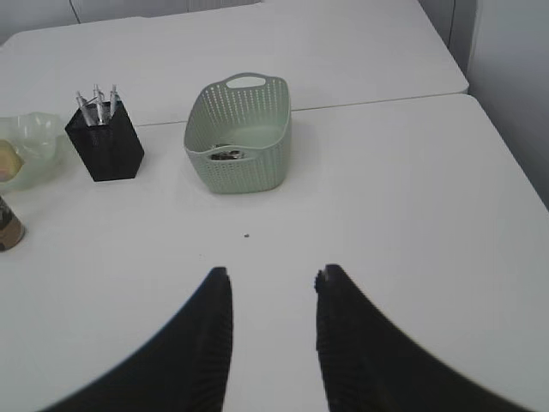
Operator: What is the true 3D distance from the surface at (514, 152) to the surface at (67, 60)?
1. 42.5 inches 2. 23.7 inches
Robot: 1. 42.5 inches
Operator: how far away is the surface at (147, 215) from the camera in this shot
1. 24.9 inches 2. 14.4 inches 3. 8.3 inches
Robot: 1. 24.9 inches
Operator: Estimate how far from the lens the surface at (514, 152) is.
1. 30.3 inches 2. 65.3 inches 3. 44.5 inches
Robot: 1. 30.3 inches
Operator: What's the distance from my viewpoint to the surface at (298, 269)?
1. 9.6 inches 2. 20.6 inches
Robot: 2. 20.6 inches
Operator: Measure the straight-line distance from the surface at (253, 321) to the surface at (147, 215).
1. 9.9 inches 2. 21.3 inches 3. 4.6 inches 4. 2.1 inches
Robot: 1. 9.9 inches
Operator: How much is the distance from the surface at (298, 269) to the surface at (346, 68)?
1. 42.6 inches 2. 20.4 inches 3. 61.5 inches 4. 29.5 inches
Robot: 2. 20.4 inches
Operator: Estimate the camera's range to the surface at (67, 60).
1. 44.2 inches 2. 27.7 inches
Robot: 1. 44.2 inches
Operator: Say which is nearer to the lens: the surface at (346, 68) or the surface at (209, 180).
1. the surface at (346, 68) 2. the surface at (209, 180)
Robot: 2. the surface at (209, 180)
